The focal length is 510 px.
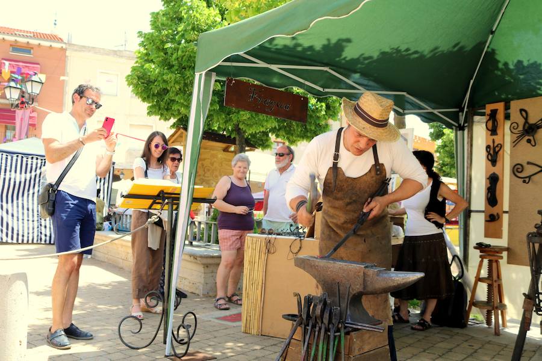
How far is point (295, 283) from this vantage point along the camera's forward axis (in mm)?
4492

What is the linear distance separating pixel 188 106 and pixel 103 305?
811 cm

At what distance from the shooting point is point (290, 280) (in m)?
4.52

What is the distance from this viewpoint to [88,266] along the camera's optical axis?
8.75 meters

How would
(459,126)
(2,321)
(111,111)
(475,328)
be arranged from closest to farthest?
(2,321) → (475,328) → (459,126) → (111,111)

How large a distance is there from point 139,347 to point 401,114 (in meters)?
4.29

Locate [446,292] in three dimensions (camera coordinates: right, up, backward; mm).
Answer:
(1826, -1162, -5254)

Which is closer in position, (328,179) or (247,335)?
(328,179)

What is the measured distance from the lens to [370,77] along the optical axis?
579 centimetres

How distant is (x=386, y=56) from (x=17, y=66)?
29.4m

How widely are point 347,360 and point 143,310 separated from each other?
338 centimetres

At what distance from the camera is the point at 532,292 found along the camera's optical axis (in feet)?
12.1

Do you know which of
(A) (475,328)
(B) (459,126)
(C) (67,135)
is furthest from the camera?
(B) (459,126)

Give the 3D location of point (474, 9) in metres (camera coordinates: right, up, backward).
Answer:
(1.91, 1.60, -4.72)

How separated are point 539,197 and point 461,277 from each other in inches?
50.7

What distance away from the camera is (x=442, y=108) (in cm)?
649

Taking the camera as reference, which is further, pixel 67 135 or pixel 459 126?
pixel 459 126

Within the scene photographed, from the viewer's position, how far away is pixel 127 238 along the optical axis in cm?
862

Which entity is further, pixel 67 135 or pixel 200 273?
pixel 200 273

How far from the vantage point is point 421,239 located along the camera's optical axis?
526 cm

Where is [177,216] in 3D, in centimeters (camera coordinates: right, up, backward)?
(-74, -29, -404)

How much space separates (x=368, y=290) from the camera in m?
2.27

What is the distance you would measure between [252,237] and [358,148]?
1959 millimetres
